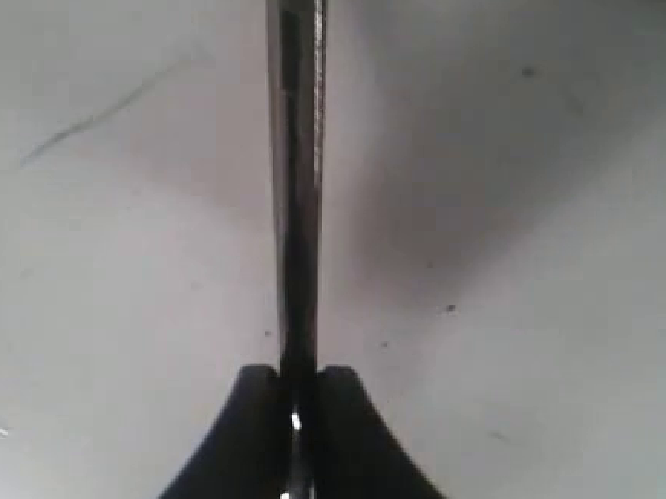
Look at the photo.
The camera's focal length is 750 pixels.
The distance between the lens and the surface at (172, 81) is 0.115 m.
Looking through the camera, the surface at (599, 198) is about 0.119 m away.
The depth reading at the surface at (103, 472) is 0.146 m.
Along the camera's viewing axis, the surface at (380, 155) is 0.118 m out.
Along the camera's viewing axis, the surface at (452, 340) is 0.131 m out.
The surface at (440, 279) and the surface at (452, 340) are 0.012 m apart.
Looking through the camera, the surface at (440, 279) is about 0.126 m away.
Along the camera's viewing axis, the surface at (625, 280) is 0.125 m out.
